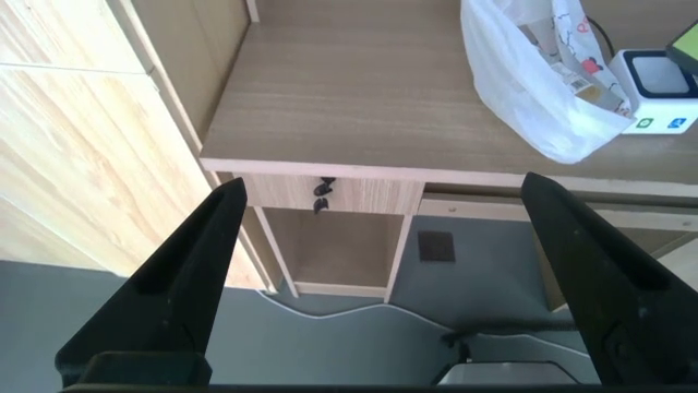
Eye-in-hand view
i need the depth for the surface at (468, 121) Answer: The depth is 52.8 centimetres.
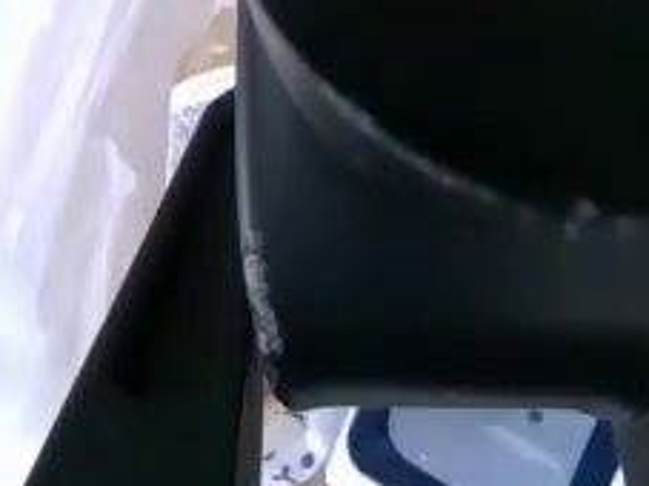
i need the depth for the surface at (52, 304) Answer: The depth is 38.0 centimetres.
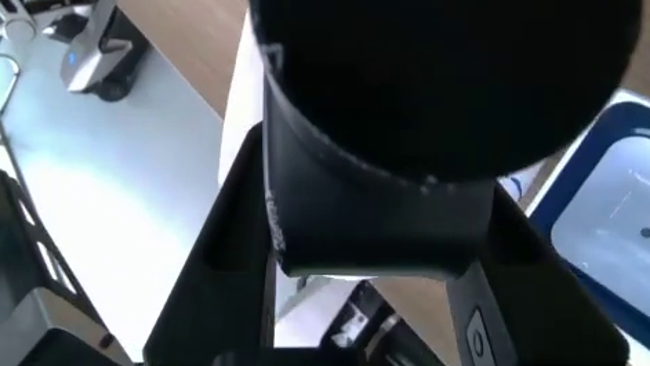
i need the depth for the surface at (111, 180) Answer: The depth is 188.4 centimetres.
